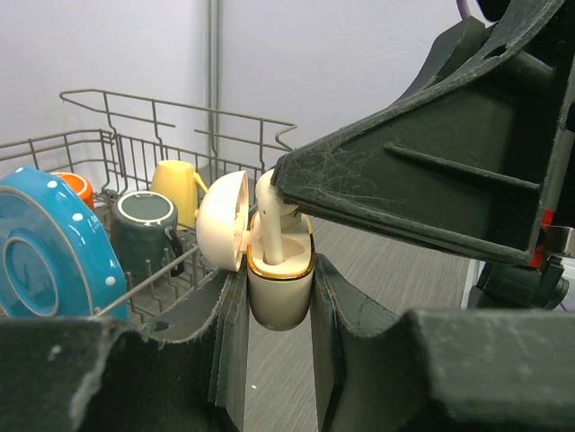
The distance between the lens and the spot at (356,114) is 30.8 inches.
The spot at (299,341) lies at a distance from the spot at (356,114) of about 20.7 inches.
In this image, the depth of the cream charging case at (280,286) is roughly 4.3 inches.
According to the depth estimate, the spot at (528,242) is 4.3 inches from the camera.
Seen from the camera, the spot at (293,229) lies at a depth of 4.8 inches.
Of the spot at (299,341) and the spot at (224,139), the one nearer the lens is the spot at (299,341).
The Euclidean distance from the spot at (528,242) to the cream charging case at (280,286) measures 3.1 inches.
